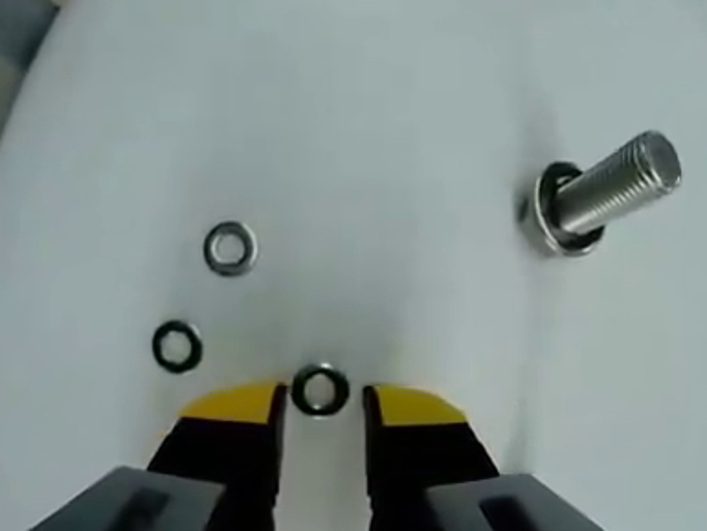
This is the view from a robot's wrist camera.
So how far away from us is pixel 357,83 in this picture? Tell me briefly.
Pixel 357,83 sits 5.9 inches from the camera.
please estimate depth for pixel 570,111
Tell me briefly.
The z-distance from the camera to pixel 570,111 is 6.2 inches.
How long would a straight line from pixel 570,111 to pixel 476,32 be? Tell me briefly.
A string stretched from pixel 570,111 to pixel 476,32 would measure 2.4 inches.
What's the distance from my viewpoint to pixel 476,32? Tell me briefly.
The camera sees pixel 476,32 at a depth of 6.3 inches.
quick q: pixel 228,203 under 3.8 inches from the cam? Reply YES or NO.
NO
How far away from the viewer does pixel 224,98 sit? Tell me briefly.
The camera sees pixel 224,98 at a depth of 5.6 inches.
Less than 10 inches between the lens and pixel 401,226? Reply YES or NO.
YES
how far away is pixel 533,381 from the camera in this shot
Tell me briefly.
Pixel 533,381 lies at roughly 5.4 inches from the camera.
